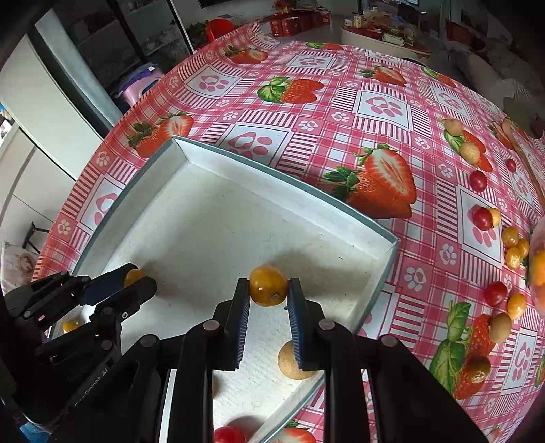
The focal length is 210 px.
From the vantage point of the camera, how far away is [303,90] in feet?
0.751

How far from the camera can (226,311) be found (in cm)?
8.6

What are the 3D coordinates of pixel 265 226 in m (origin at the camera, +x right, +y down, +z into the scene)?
(-0.001, -0.005, 0.154)

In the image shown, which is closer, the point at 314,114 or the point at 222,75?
the point at 314,114

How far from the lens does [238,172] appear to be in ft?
0.521

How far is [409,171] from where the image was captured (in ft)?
0.510

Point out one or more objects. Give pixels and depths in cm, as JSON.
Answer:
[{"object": "pink checked strawberry-print tablecloth", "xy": [307, 102], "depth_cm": 21.4}]

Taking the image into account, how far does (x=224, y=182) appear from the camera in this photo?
177 millimetres

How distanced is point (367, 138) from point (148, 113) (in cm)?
27.1

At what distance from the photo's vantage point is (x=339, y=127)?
18.9 cm

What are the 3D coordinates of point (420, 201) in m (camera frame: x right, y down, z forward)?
(0.132, -0.027, 0.143)

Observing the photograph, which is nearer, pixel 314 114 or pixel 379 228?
pixel 379 228

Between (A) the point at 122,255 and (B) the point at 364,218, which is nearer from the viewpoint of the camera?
(B) the point at 364,218

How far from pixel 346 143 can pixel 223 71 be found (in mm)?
262

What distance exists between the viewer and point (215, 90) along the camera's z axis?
0.856 feet

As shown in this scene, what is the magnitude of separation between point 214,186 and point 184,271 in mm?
77

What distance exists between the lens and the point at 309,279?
0.134 metres

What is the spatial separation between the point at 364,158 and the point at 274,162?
8.4 centimetres
